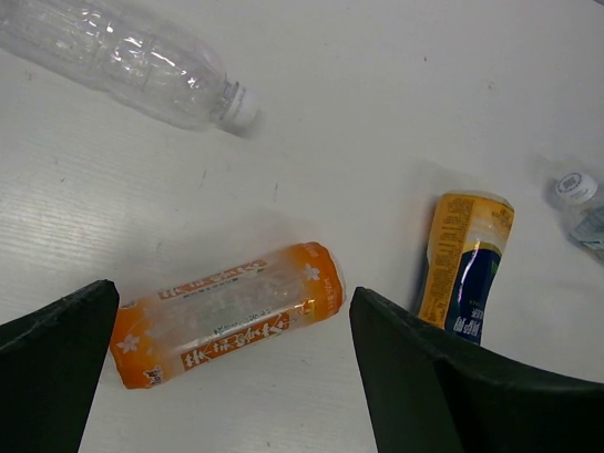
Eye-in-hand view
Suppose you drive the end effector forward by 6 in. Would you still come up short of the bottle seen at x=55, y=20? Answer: Yes
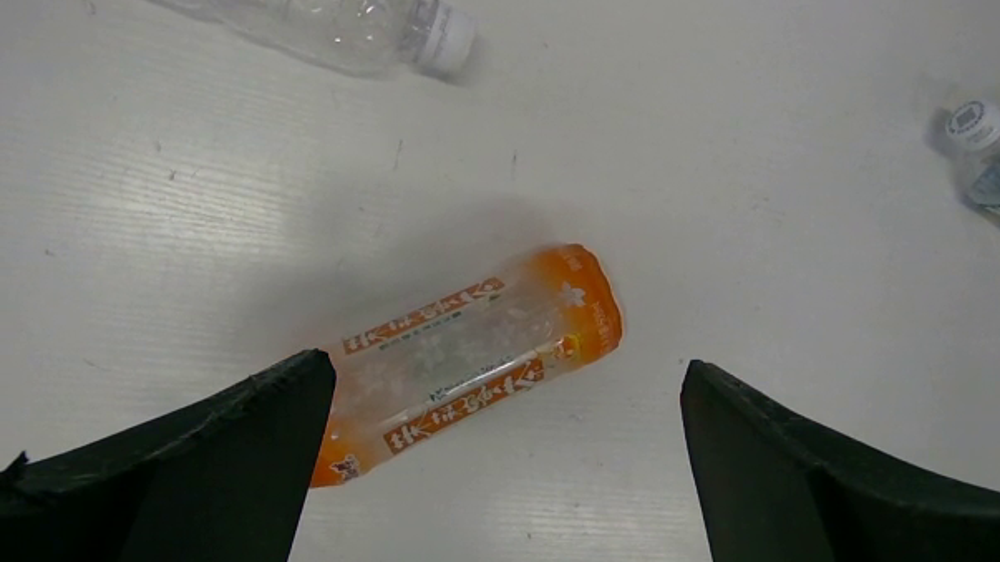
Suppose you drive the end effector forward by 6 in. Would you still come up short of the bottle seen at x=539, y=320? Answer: No
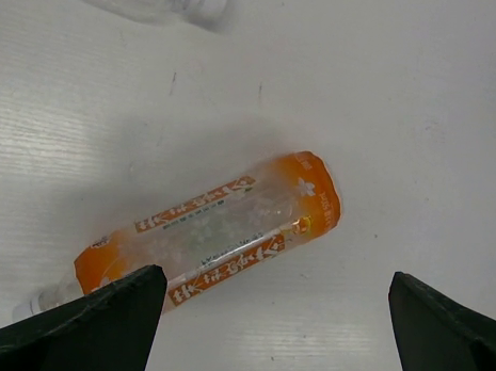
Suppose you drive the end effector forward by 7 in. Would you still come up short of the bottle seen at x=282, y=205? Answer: No
